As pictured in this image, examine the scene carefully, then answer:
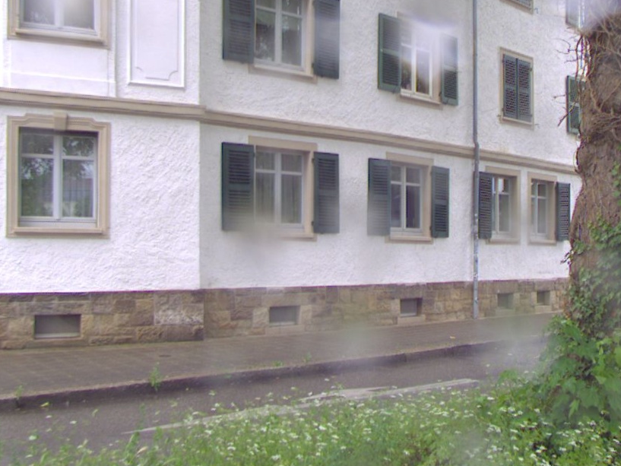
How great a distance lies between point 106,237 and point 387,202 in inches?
233

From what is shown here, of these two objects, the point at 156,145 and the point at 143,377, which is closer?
the point at 143,377

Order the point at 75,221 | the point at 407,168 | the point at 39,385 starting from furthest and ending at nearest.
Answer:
the point at 407,168 > the point at 75,221 > the point at 39,385

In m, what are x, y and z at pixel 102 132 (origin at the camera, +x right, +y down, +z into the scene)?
(-3.34, -1.55, 12.35)

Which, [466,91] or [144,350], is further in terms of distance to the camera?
[466,91]

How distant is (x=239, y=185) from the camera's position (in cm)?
1355

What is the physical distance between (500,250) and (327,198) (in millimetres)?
5746

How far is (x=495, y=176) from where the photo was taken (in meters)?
18.7

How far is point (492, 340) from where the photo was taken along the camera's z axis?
524 inches

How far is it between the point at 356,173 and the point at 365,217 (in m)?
0.89

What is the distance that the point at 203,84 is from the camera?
1331cm

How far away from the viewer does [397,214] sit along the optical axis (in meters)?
16.8

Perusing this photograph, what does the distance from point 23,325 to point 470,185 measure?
33.7ft

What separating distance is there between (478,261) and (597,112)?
12810mm

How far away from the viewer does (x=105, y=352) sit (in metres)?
11.4

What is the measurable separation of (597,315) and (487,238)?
13424 mm

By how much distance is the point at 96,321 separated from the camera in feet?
40.0

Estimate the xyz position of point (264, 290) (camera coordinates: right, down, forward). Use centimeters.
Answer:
(-83, 101, 1381)

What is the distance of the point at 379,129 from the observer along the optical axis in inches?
610

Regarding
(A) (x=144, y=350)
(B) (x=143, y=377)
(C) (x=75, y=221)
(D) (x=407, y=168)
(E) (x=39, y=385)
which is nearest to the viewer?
(E) (x=39, y=385)

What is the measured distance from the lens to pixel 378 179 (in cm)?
1552

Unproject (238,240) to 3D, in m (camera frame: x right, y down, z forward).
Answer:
(-1.29, 0.13, 13.63)

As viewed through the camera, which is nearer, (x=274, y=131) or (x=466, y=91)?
(x=274, y=131)
